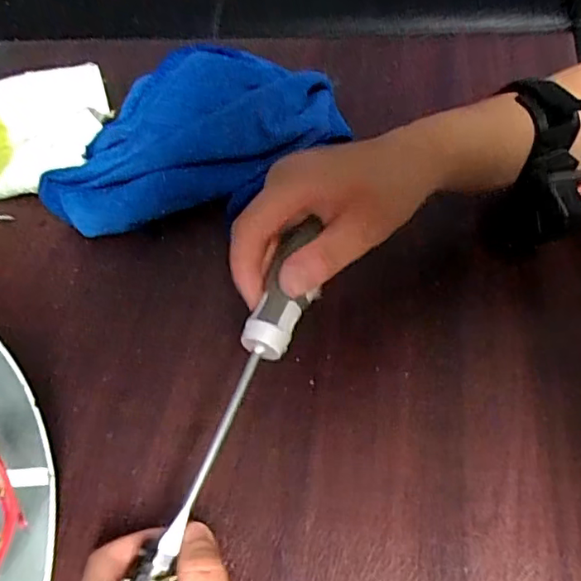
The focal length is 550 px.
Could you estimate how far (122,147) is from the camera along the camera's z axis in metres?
0.410

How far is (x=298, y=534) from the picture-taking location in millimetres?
277

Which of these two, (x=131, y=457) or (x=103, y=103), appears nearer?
(x=131, y=457)

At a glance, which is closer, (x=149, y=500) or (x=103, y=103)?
(x=149, y=500)

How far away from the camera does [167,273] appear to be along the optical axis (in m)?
0.388

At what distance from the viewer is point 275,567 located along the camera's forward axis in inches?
10.57

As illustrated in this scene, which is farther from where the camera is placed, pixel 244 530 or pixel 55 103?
pixel 55 103

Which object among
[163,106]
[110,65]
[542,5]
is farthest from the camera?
[542,5]

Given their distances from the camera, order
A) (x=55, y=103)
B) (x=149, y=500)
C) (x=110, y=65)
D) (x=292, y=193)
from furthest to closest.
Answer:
(x=110, y=65), (x=55, y=103), (x=149, y=500), (x=292, y=193)

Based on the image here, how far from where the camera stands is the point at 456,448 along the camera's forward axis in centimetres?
29.5

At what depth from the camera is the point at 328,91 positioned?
1.486ft

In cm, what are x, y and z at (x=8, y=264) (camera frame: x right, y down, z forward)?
(-21.2, -2.0, 41.6)

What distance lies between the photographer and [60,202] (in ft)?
1.336

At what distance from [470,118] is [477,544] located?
23.5 centimetres

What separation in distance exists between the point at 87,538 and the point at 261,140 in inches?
11.11

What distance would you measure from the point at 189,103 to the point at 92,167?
0.285ft

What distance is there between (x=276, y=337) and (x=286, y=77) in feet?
0.868

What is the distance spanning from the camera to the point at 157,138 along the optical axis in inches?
15.89

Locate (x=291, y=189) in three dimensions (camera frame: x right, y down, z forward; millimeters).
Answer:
(1, -49, 270)

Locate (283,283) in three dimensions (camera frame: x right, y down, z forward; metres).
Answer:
(-0.003, -0.003, 0.262)

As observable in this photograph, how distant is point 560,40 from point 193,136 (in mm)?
1212

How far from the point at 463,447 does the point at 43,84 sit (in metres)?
0.475

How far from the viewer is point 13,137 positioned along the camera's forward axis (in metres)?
0.476
